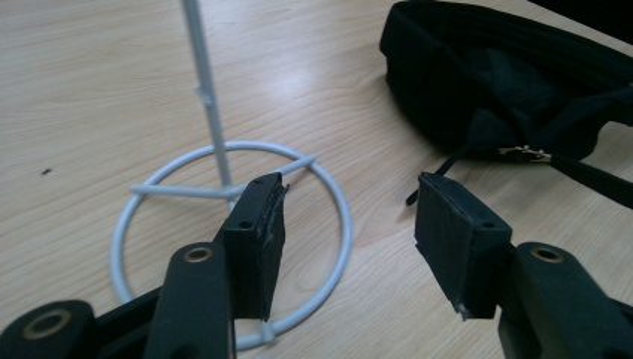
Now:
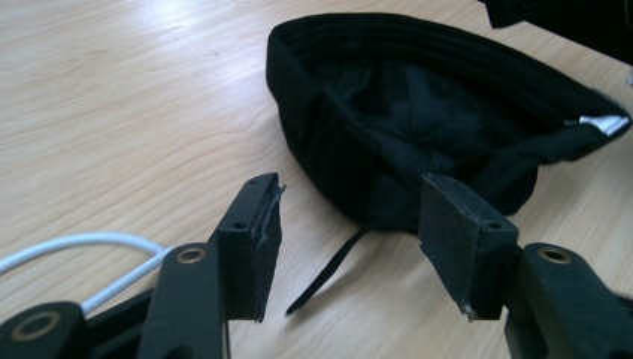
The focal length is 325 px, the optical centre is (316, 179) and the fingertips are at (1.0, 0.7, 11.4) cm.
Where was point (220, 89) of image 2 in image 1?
[329, 56]
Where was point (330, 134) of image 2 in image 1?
[444, 77]
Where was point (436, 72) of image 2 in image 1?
[513, 55]
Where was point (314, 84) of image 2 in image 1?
[435, 41]
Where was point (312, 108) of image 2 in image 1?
[433, 58]
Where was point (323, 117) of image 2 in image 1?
[441, 65]
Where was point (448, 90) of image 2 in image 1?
[525, 67]
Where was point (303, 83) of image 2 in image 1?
[426, 40]
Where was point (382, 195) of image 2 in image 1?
[479, 127]
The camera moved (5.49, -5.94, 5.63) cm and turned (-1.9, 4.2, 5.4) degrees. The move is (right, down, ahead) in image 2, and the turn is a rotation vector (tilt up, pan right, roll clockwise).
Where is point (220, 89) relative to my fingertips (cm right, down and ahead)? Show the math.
Match in image 1: (329, 56)
Lens distortion: small
Corrected for the turn = (329, 56) rotated by (1.9, -4.2, -5.4) degrees = (293, 44)
Disparity in x = 293 - 220 = 73 px
Pixels from centre = 293 - 316 = -23 px
Depth = (focal length * move right - pixels from centre * move ahead) / disparity = (325 * 5.49 - (-23) * 5.63) / 73 = (1784.25 - (-129.49)) / 73 = 1913.74 / 73 = 26.2 cm
Right of the camera = (x - centre x) * depth / focal length = (220 - 316) * 26.2 / 325 = -7.7 cm
Down from the camera = (y - centre y) * depth / focal length = (89 - 179) * 26.2 / 325 = -7.3 cm
From the fingertips = (right, down, depth) - fingertips = (-7.7, -7.3, 26.2) - (1.0, 0.7, 11.4) = (-8.7, -8.0, 14.8) cm
Between the fingers? no
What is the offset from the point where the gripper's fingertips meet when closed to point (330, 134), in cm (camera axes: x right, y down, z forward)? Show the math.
Match in image 1: (444, 77)
Lens distortion: small
Corrected for the turn = (444, 77) rotated by (1.9, -4.2, -5.4) degrees = (408, 57)
Disparity in x = 408 - 330 = 78 px
Pixels from centre = 408 - 316 = 92 px
Depth = (focal length * move right - pixels from centre * move ahead) / disparity = (325 * 5.49 - 92 * 5.63) / 78 = (1784.25 - 517.96) / 78 = 1266.29 / 78 = 16.2 cm
Right of the camera = (x - centre x) * depth / focal length = (330 - 316) * 16.2 / 325 = 0.7 cm
Down from the camera = (y - centre y) * depth / focal length = (134 - 179) * 16.2 / 325 = -2.2 cm
From the fingertips = (right, down, depth) - fingertips = (0.7, -2.2, 16.2) - (1.0, 0.7, 11.4) = (-0.3, -2.9, 4.8) cm
Between the fingers? no
